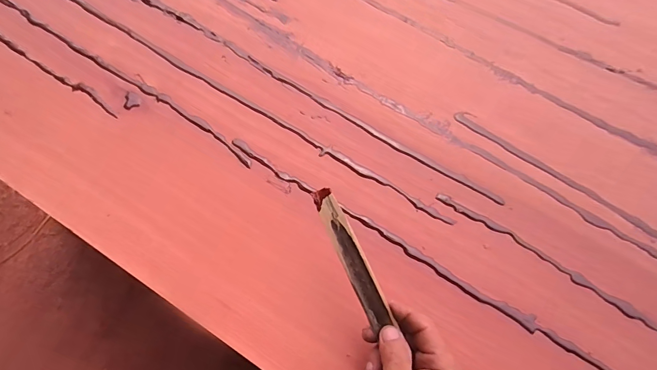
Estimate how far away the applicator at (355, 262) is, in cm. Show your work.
Edge pixels: (320, 189), (384, 326)
True span ≈ 13.8 cm
Span in the image = sqrt((384 - 320)^2 + (326 - 189)^2) = 151 px
Focal length ≈ 370 px
Depth = focal length * true span / span in the image = 370 * 13.8 / 151 = 33.8 cm
